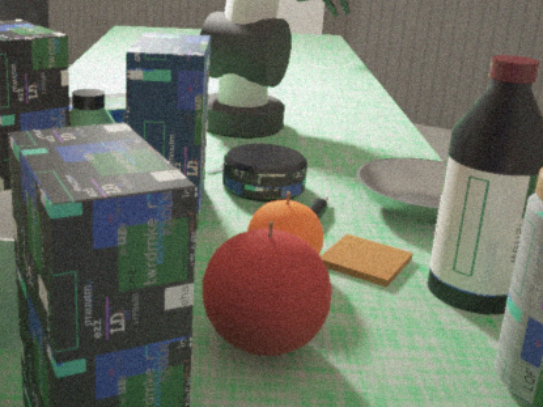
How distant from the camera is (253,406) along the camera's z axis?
0.414 m

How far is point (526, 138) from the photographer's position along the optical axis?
487 millimetres

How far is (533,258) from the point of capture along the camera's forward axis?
41.3 cm

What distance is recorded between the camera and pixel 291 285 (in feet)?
1.386

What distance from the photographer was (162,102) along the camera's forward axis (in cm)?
58.0

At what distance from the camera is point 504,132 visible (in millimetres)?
487

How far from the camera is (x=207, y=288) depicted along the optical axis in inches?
17.36

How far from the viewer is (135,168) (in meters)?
0.301
